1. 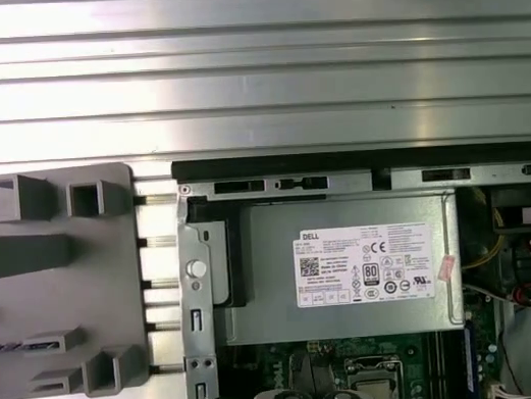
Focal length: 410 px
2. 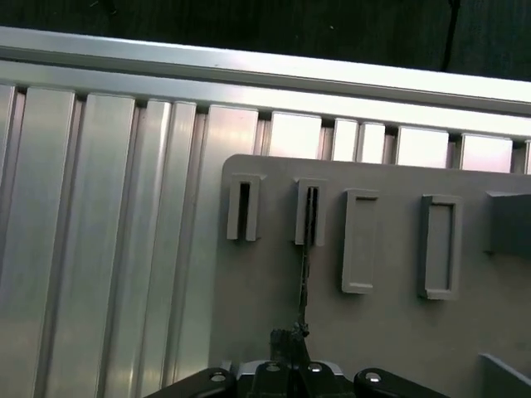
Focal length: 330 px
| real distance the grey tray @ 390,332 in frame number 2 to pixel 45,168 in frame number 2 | 23cm. |
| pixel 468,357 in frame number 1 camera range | 33cm. |
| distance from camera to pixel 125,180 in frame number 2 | 20cm. |
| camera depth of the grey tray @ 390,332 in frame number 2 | 19cm. |
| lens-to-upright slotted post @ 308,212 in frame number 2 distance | 17cm. |
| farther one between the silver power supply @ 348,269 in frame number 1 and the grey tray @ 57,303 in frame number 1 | The grey tray. |
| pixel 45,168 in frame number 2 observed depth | 21cm. |
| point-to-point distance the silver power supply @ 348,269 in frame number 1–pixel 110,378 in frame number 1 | 25cm. |
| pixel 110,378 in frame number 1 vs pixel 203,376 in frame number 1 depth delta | 15cm. |
